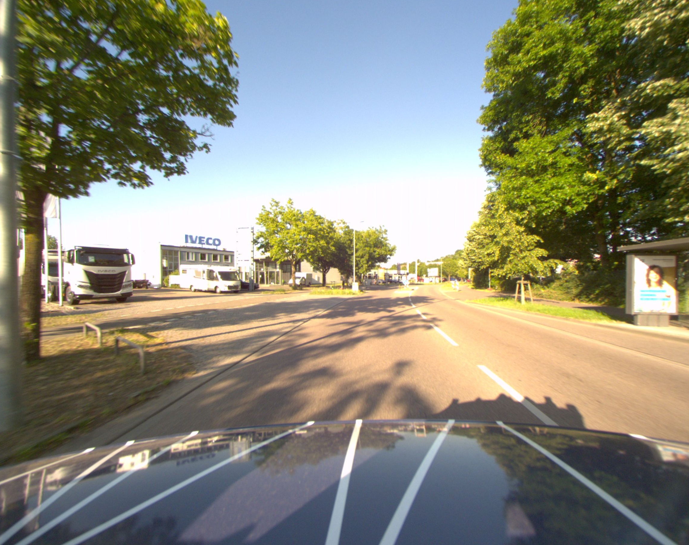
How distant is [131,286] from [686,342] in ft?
79.2

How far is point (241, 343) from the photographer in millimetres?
7377

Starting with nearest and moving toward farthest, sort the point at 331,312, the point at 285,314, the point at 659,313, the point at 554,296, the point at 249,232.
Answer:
the point at 659,313 < the point at 285,314 < the point at 331,312 < the point at 554,296 < the point at 249,232

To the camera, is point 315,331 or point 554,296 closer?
point 315,331

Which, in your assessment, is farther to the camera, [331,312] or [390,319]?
[331,312]

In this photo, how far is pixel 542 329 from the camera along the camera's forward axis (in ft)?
29.1

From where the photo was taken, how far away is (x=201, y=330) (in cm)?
910

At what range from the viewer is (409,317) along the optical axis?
11.4m

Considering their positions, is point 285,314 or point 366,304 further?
point 366,304

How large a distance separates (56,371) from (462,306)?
17.7m

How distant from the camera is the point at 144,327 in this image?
968 cm

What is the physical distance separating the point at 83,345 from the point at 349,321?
764 cm

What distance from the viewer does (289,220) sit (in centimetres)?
3068

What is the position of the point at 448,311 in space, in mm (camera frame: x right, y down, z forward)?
(5476, 2042, 13939)

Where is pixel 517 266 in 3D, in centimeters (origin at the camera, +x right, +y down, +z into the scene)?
(942, -31, 1432)

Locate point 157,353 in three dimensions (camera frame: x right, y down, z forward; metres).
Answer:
(-4.19, 1.84, 6.35)

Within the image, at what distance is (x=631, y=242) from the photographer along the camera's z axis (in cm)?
1456

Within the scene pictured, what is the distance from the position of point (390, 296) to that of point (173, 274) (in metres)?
29.0

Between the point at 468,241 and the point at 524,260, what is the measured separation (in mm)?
22315

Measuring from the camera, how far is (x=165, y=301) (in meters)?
19.4

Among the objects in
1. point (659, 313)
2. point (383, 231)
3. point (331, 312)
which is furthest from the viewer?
point (383, 231)

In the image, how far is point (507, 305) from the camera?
1443 cm

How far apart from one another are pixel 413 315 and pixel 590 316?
6.78m
